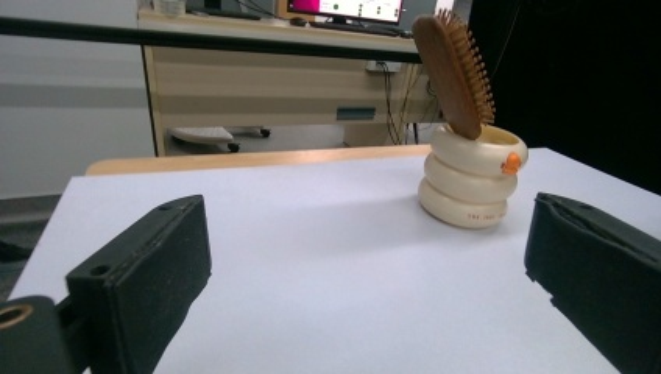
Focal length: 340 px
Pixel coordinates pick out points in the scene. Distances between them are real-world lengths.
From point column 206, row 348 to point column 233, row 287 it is 55 millimeters.
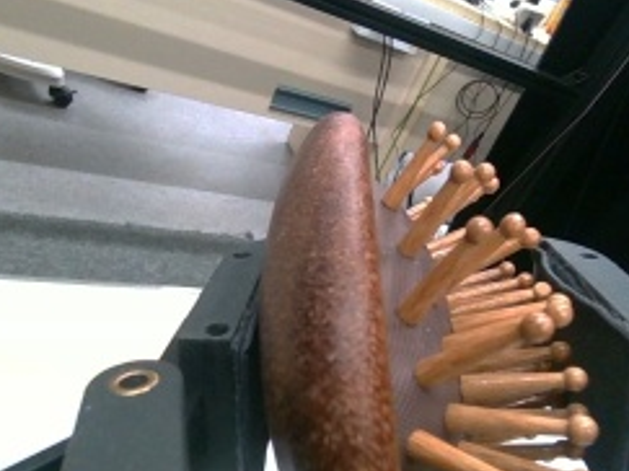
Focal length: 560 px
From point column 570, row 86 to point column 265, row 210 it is 898 millimeters.
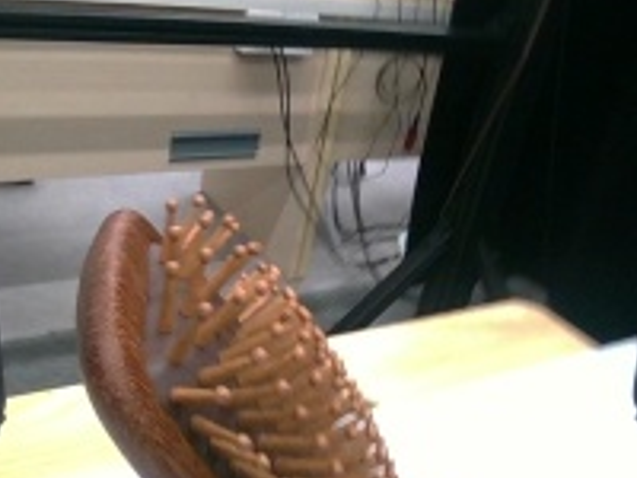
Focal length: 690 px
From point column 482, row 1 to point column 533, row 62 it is 148 millimeters.
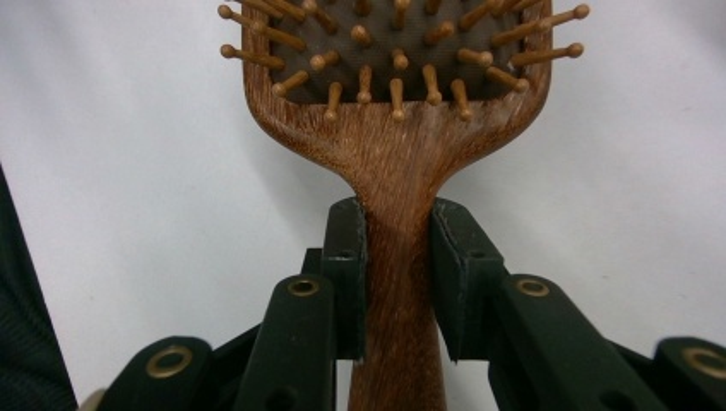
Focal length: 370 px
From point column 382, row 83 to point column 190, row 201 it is 95 millimeters.
